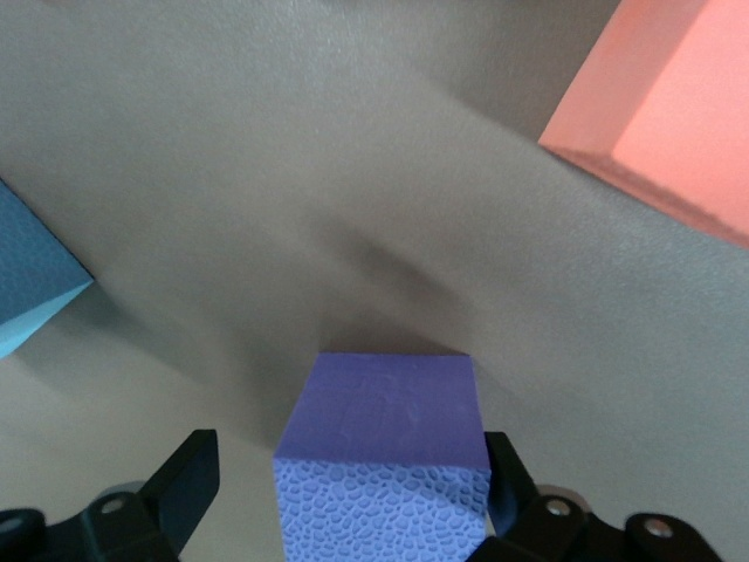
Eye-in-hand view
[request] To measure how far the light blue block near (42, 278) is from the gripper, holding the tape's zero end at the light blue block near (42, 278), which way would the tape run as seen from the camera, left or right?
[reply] right
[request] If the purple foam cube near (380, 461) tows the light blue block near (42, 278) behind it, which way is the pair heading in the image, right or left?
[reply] right
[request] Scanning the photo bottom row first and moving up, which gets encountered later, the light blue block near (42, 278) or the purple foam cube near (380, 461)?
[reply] the light blue block
